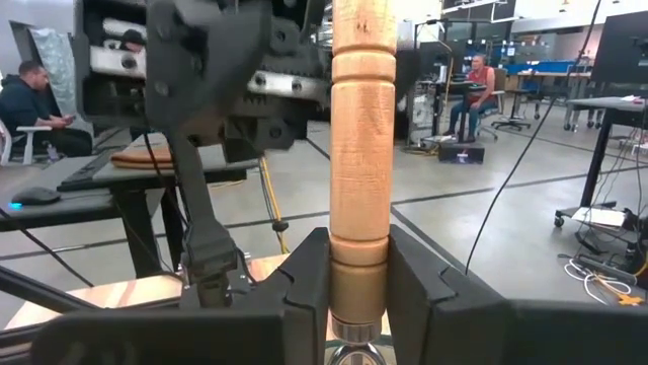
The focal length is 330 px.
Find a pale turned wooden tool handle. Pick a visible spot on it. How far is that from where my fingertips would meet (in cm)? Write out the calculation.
Where the fingertips would meet: at (353, 240), depth: about 10.9 cm
Pale turned wooden tool handle: at (362, 94), depth: about 8.5 cm
Ahead = object depth - fingertip depth = 8.5 - 10.9 = -2.4 cm
Right of the fingertips: about 0.0 cm
Down from the fingertips: about -4.2 cm
Distance = sqrt(ahead^2 + right^2 + down^2) = sqrt((-2.4)^2 + 0.0^2 + (-4.2)^2) = 4.8 cm
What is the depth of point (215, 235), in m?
0.536
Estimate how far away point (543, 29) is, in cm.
562.3
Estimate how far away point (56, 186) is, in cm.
100.0
